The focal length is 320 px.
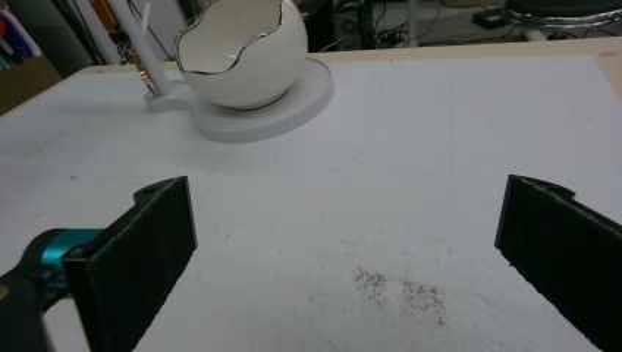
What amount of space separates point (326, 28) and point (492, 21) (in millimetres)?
944

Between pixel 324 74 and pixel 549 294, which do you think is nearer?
pixel 549 294

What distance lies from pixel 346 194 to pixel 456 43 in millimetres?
1845

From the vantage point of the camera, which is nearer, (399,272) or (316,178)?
(399,272)

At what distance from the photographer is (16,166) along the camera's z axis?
1.242 feet

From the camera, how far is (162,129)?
0.372 metres

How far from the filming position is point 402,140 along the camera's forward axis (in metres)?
0.273

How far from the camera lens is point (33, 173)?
35.9 centimetres

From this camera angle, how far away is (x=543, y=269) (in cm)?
7.5

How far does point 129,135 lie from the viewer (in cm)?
37.9

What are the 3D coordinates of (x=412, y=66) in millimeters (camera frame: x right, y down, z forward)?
(118, -126, 364)

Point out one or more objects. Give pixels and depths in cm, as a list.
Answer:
- bowl [242, 62]: 27.4 cm

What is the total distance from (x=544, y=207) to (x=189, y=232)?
0.297 feet

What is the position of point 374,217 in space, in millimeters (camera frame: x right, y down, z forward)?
(44, 28, 219)

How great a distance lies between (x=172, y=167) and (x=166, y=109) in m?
0.132

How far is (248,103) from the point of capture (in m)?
0.315

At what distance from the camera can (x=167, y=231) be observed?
0.079 m

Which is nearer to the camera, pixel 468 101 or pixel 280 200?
pixel 280 200
